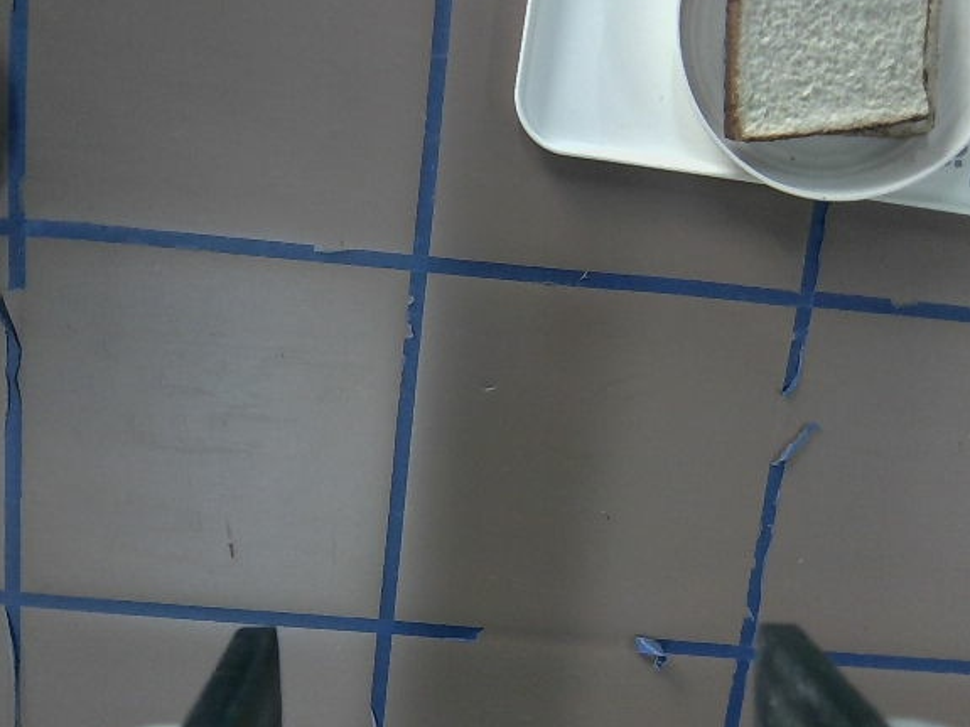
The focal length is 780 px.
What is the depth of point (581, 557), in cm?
50.6
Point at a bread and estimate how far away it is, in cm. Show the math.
Pixel: (829, 34)
Endpoints: (727, 49), (935, 49)
Span in the image = 935 - 727 = 208 px
Real span ≈ 11.2 cm
Depth = focal length · real span / span in the image = 780 · 11.2 / 208 = 42.0 cm
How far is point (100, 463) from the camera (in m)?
0.488
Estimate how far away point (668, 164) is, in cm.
46.2
